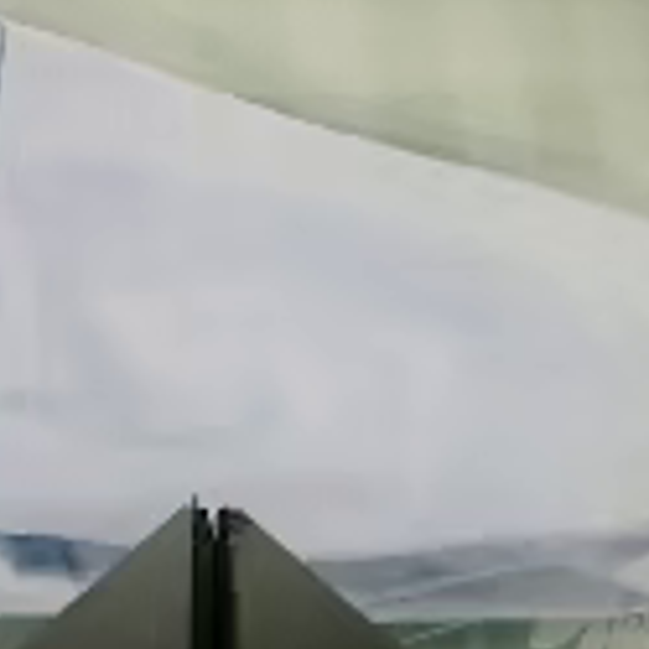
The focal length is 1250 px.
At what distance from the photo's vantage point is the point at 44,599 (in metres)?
0.387

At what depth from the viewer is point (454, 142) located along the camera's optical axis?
1.681 ft

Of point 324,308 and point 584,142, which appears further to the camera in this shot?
point 584,142

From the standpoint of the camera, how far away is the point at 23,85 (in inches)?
16.07

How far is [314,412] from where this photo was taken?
0.432 meters

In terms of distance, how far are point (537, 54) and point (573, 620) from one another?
0.238 m

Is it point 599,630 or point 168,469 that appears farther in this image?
point 599,630

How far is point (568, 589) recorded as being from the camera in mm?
495

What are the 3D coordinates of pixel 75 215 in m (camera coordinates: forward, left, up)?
(0.409, 0.082, 0.036)

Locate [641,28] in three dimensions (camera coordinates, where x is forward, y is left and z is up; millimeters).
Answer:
(584, -144, 135)

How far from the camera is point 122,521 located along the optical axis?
1.294ft

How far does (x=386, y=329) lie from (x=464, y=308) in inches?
1.38

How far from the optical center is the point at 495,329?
0.476 meters

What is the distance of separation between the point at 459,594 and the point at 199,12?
0.770 ft

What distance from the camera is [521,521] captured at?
473mm

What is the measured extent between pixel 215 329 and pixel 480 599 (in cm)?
15.0

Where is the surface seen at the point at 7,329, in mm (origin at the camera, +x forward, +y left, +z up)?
(392, 101, -2)

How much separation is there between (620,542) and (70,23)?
0.947ft

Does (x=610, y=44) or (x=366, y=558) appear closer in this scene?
(x=366, y=558)

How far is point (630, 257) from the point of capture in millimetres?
518

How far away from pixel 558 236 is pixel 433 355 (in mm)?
78
